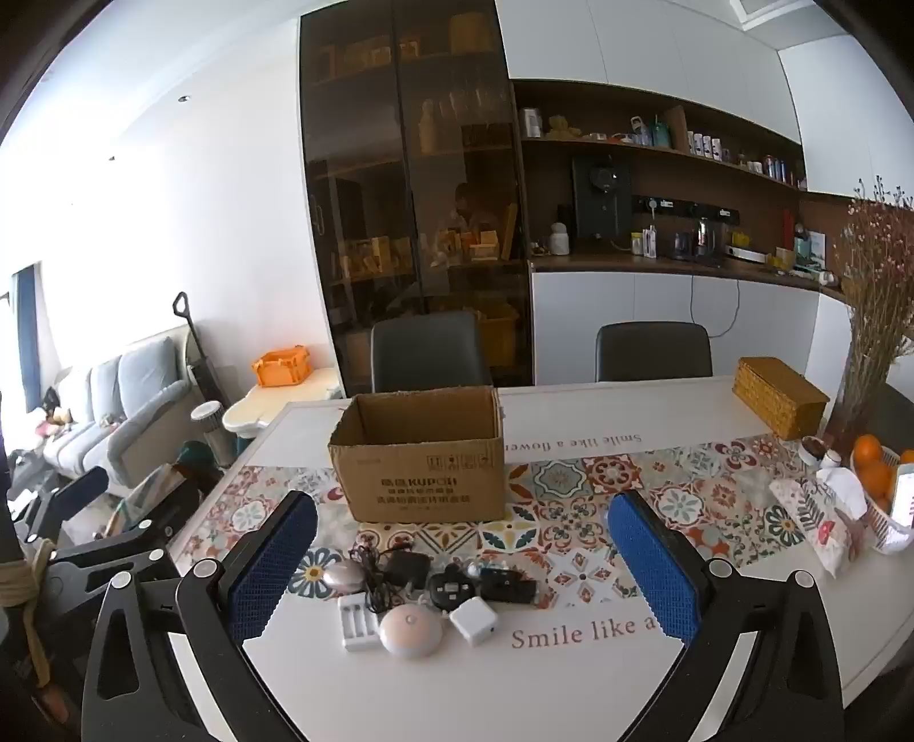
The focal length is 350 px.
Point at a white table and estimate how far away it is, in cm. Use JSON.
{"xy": [572, 674], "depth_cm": 26.9}
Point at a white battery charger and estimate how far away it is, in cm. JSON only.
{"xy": [357, 622], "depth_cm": 34.4}
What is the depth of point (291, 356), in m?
1.702
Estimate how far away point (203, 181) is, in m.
1.394
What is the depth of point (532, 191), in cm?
137.0
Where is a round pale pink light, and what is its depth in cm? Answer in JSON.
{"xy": [410, 631], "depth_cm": 31.1}
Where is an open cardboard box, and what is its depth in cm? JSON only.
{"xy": [420, 457], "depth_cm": 43.1}
